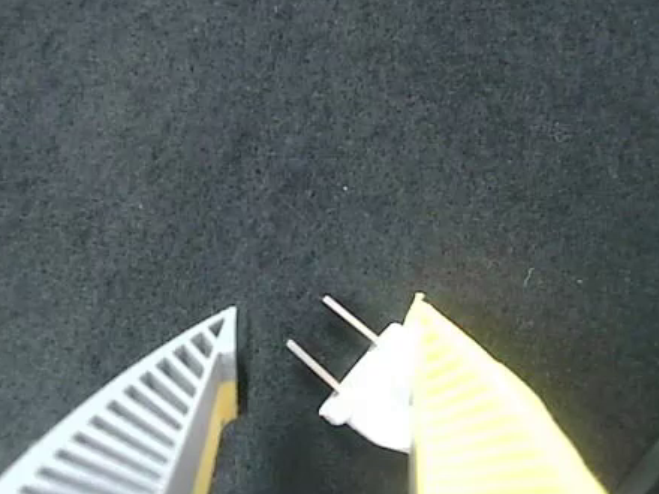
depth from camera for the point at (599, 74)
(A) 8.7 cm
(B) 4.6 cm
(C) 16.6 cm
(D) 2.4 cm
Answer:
(C)
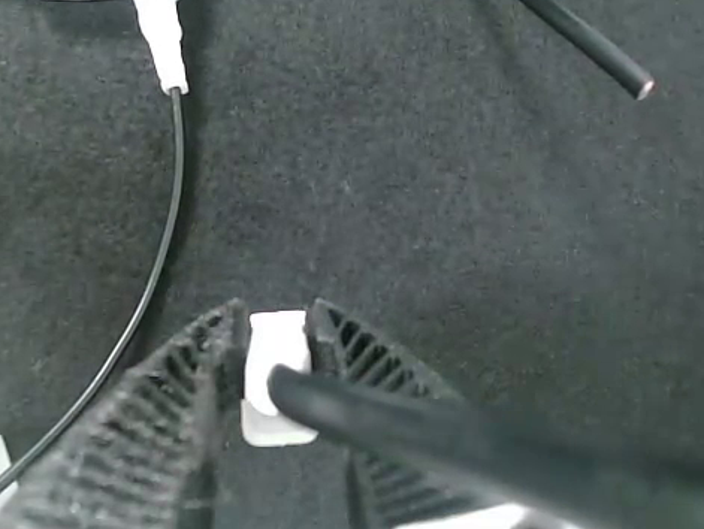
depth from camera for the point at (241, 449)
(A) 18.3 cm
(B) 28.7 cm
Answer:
(A)
